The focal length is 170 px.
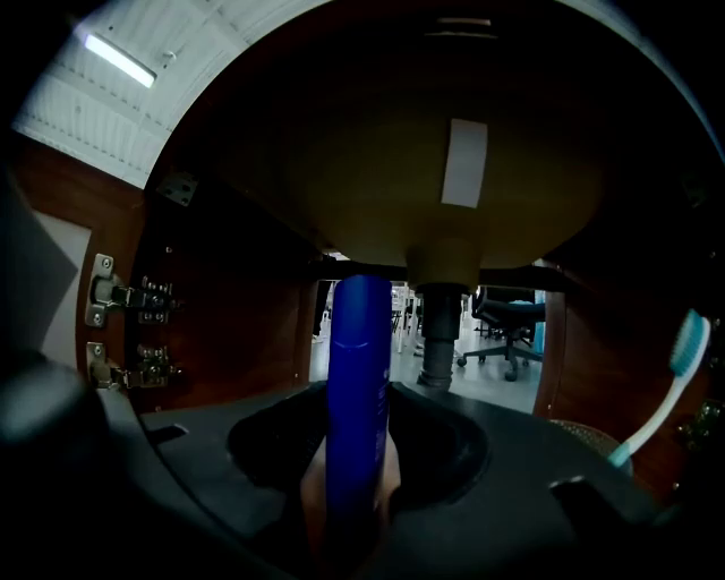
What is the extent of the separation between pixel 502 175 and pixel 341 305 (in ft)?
0.409

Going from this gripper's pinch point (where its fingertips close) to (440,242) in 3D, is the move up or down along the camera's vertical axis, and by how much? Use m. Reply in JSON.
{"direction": "up", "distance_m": 0.098}

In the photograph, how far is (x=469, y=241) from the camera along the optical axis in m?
0.129

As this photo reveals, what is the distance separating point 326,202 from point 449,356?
0.183 meters

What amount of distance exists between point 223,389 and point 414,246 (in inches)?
12.80

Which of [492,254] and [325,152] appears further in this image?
[492,254]

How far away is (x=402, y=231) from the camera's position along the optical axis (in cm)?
14.1

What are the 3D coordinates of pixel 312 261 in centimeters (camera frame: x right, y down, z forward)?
(-12.9, -8.8, 42.4)

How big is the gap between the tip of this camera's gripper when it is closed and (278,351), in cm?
27.9

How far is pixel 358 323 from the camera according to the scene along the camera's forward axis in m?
0.076

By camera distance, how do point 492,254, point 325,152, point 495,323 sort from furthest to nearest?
point 495,323 → point 492,254 → point 325,152

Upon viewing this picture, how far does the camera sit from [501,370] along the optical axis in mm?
866

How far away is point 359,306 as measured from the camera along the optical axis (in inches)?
3.00

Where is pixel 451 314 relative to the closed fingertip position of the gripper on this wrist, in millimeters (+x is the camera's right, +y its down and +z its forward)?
(91, -35, 43)

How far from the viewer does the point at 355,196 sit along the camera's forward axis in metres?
0.124

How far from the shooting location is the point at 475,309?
109.8 cm

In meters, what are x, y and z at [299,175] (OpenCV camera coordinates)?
(-0.052, -0.099, 0.119)

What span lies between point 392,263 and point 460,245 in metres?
0.098

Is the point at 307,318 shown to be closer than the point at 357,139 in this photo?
No

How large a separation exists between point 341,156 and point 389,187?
0.130ft

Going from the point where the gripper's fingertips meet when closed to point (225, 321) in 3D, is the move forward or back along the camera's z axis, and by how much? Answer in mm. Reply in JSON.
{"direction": "forward", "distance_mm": 106}

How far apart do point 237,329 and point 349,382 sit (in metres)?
0.248

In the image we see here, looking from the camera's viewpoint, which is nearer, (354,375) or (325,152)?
(354,375)

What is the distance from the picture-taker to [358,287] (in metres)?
0.077

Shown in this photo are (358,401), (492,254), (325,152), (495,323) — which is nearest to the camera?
(358,401)

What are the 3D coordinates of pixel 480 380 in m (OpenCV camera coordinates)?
(0.633, 0.453, 0.753)

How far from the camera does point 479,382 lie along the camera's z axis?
722 mm
